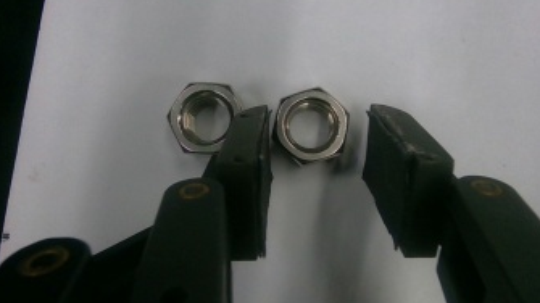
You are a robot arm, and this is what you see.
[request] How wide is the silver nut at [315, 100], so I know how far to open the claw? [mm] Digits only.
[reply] 20
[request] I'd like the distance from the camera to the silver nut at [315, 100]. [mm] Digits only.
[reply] 102
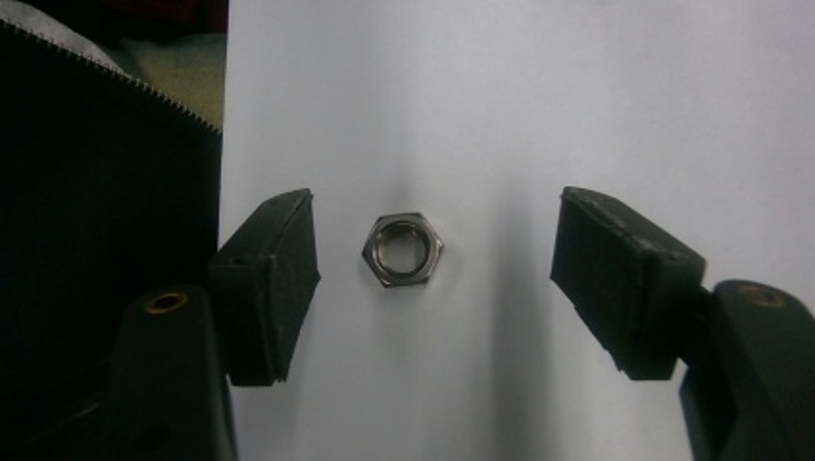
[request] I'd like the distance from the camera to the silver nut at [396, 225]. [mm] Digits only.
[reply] 119
